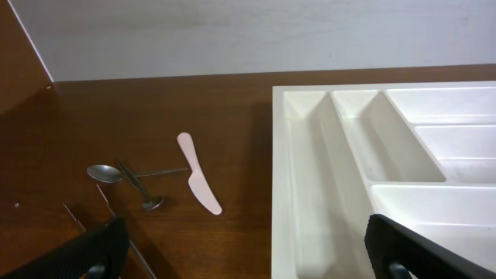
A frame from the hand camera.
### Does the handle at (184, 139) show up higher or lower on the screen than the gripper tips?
The handle at (184, 139) is higher in the shot.

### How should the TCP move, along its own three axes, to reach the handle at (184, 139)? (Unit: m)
In the end effector's own frame, reaching the handle at (184, 139) takes a move of 0.103 m to the left, 0.105 m down and 0.291 m forward.

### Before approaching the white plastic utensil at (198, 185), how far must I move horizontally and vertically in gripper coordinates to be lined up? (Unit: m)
Shift 0.065 m to the left and 0.122 m down.

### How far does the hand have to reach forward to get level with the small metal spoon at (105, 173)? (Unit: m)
Around 0.220 m to go.

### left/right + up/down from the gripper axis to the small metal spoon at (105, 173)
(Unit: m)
The sideways and vertical offset from the gripper's axis to the small metal spoon at (105, 173) is 0.199 m to the left and 0.123 m down.

